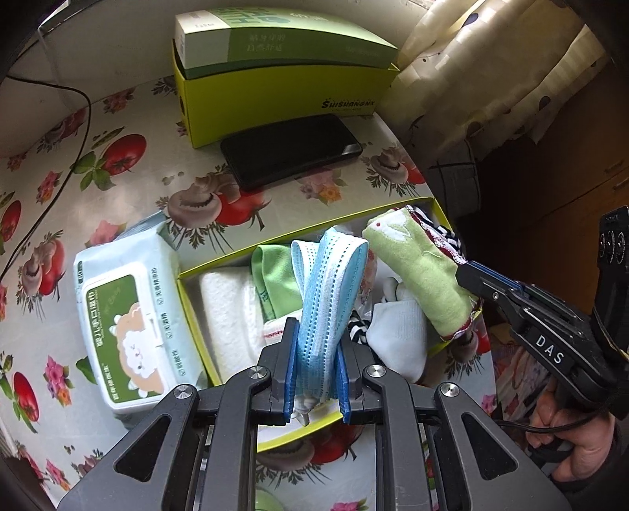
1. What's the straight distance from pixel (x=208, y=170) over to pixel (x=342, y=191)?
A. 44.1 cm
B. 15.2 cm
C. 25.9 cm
B
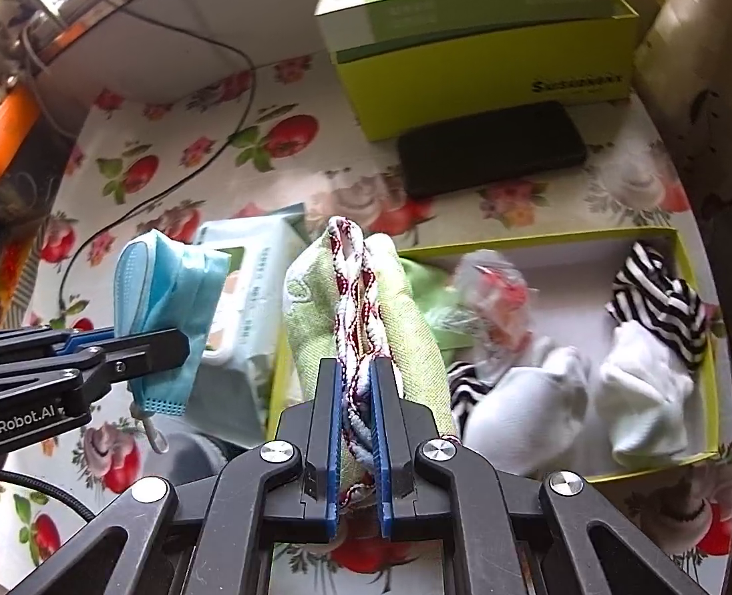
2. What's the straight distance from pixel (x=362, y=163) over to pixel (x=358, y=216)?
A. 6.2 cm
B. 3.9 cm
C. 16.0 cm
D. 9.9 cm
A
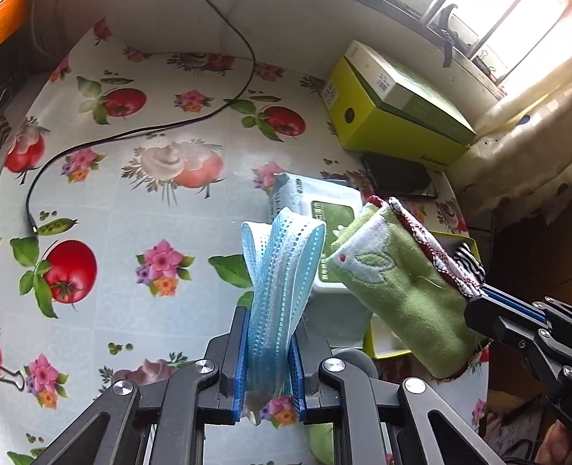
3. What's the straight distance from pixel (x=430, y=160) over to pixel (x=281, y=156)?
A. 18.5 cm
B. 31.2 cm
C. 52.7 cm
B
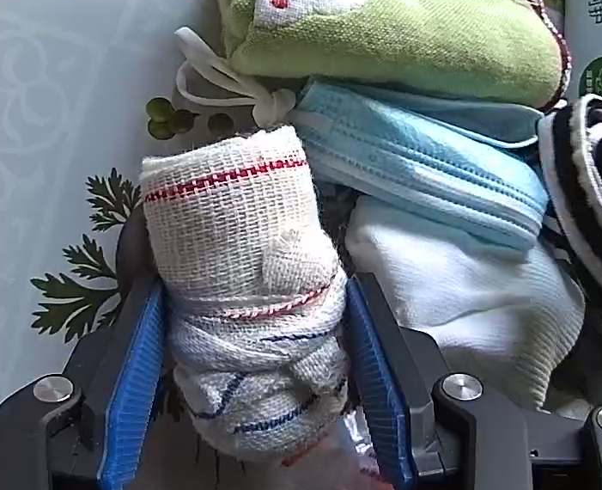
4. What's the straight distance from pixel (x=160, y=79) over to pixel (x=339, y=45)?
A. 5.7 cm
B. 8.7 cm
A
